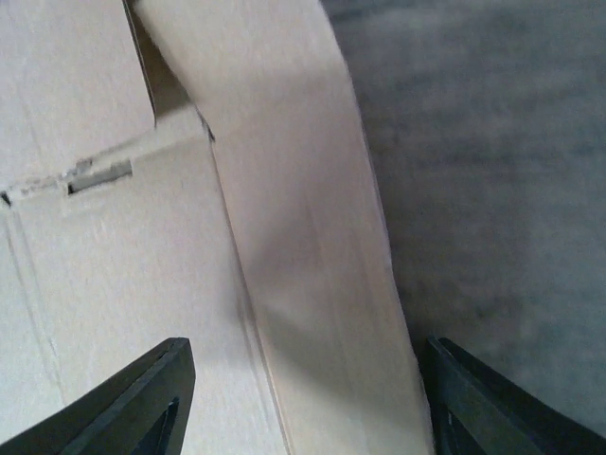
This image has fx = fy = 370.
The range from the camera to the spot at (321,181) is 9.2 centimeters.
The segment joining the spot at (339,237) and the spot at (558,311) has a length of 5.5 centimeters.
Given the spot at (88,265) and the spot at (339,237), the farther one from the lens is the spot at (88,265).
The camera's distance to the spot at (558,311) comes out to 8.7 centimeters.
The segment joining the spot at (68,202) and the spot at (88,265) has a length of 2.3 centimeters.
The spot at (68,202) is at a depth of 12.9 centimeters.
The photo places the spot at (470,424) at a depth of 7.5 centimeters.
